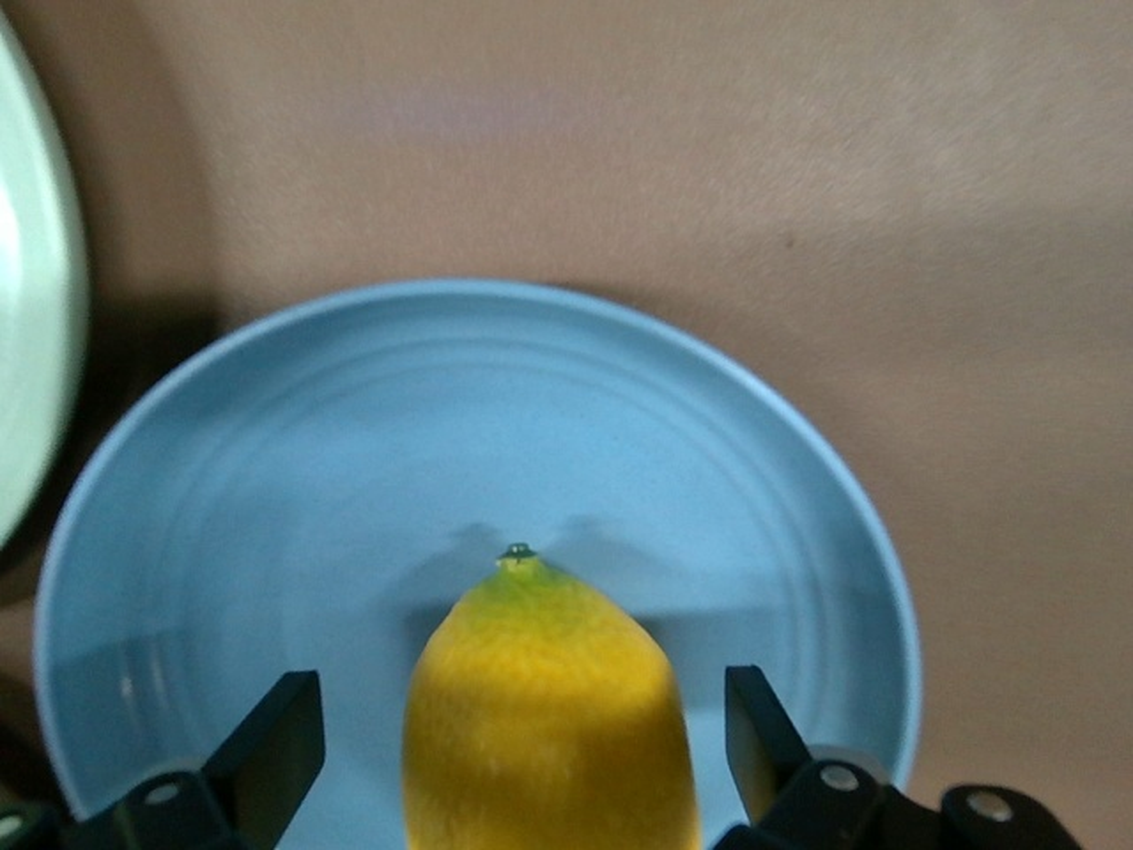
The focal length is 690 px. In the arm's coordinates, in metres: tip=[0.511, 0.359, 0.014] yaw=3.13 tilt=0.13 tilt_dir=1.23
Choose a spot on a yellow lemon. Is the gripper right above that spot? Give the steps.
Yellow lemon: at (546, 710)
Where the gripper would land: (525, 677)
Gap right in the image ≈ 0.008 m
Gap up in the image ≈ 0.018 m (measured in the arm's xy plane; from this camera angle, the point appears below the landing spot)
Image right, in the arm's axes = (cos(yaw), sin(yaw)) = (cos(3.13), sin(3.13)) = (-1.000, 0.012)
Image up, in the arm's axes = (-sin(yaw), cos(yaw)) = (-0.012, -1.000)
Move = gap right * image right + gap up * image up = 0.008 * (-1.000, 0.012) + 0.018 * (-0.012, -1.000) = (-0.008, -0.018) m
Goal = tip + move = (0.511, 0.359) + (-0.008, -0.018) = (0.503, 0.341) m
Length of the move = sqrt((-0.008)^2 + (-0.018)^2) = 0.01970 m
Lined up (within 0.02 m)? 0.01970 < 0.02, so yes
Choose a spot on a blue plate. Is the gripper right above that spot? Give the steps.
Blue plate: at (356, 461)
Where the gripper would land: (525, 677)
Gap right in the image ≈ -0.039 m
Gap up in the image ≈ 0.052 m
Image right, in the arm's axes = (cos(yaw), sin(yaw)) = (cos(3.13), sin(3.13)) = (-1.000, 0.012)
Image up, in the arm's axes = (-sin(yaw), cos(yaw)) = (-0.012, -1.000)
Move = gap right * image right + gap up * image up = -0.039 * (-1.000, 0.012) + 0.052 * (-0.012, -1.000) = (0.038, -0.052) m
Goal = tip + move = (0.511, 0.359) + (0.038, -0.052) = (0.549, 0.307) m
Length of the move = sqrt(0.038^2 + (-0.052)^2) = 0.064 m
Lined up (within 0.02 m)? 0.064 >= 0.02, so no
